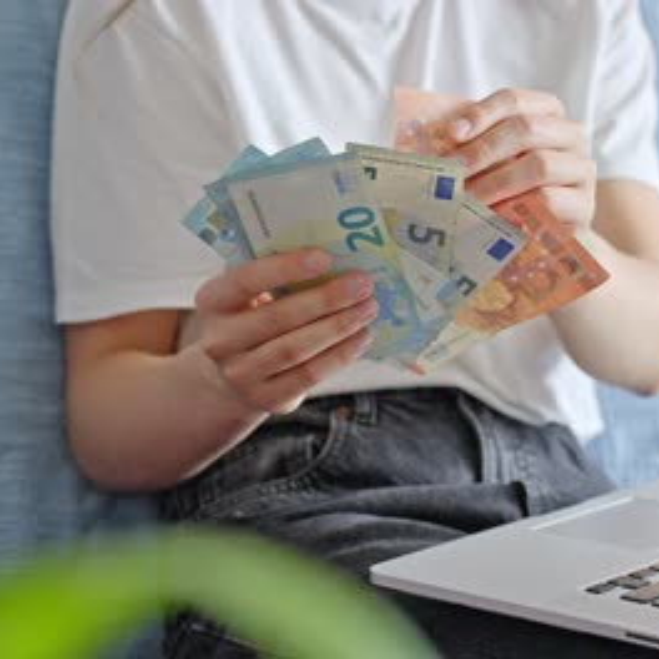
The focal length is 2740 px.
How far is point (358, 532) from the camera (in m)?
1.397
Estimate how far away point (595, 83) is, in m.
1.575
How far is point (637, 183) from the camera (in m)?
1.602
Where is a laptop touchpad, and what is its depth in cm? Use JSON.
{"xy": [637, 522], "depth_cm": 143.1}
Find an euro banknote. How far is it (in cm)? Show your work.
Position in the image: (330, 228)
Edges: (263, 168), (418, 323)
Apparent span = √((418 − 263)² + (323 − 168)²) = 219 px
Physical span ≈ 10.4 cm
Depth = focal length × physical span ÷ apparent span = 2740 × 10.4 ÷ 219 = 130.1 cm
